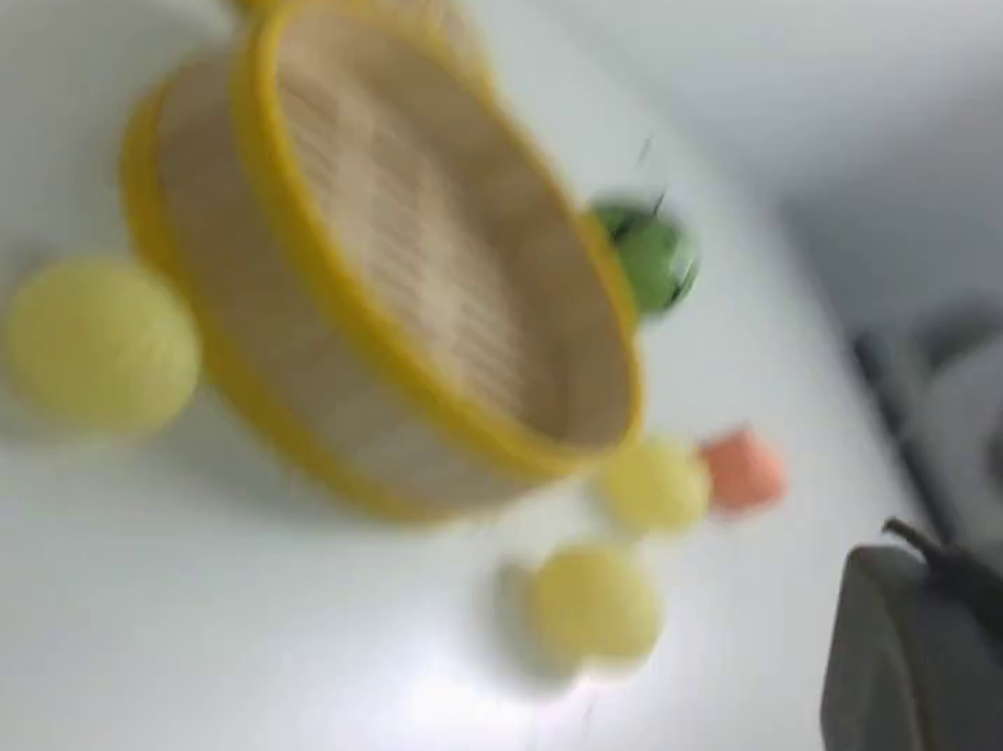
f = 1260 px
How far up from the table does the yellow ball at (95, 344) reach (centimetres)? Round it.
I'd say 4 cm.
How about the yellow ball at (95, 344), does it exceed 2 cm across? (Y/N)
Y.
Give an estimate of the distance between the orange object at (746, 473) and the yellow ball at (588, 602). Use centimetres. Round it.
approx 23 cm
